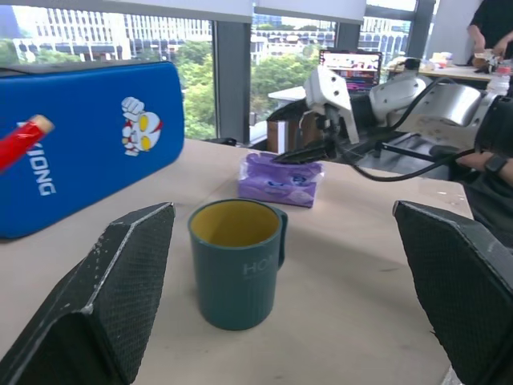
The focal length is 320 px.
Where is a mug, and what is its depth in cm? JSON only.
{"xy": [236, 261], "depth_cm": 23.5}
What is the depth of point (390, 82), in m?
0.36
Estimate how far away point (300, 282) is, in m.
0.33
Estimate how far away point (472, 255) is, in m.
0.06
